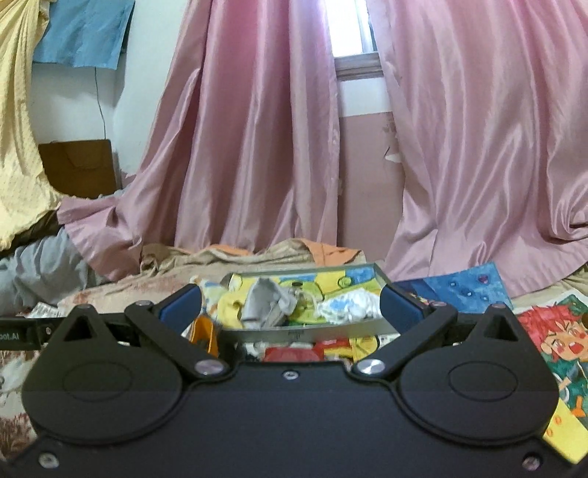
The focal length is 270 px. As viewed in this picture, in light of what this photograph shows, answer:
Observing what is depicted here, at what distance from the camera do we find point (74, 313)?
0.232 ft

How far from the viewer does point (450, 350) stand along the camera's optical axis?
0.200ft

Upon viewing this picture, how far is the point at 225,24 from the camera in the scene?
2.125 ft

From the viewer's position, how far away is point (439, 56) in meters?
0.535

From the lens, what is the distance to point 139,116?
1.147 metres

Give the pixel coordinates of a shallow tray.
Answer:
(312, 332)

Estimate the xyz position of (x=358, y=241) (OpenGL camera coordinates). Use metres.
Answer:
(0.169, 0.009, -0.792)

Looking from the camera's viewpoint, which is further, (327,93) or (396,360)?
(327,93)

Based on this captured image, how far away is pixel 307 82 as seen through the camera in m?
0.693

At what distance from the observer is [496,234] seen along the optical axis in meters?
0.532

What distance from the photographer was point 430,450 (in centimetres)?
3.6

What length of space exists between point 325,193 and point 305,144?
14.9cm

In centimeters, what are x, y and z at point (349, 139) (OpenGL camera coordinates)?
(14.4, 30.5, -76.2)

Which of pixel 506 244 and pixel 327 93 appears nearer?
pixel 506 244

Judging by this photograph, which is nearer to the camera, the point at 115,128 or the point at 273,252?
the point at 273,252

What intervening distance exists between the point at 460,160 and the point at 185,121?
75.7 centimetres

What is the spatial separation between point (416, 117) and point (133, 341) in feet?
2.366

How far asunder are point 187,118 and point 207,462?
0.867 meters
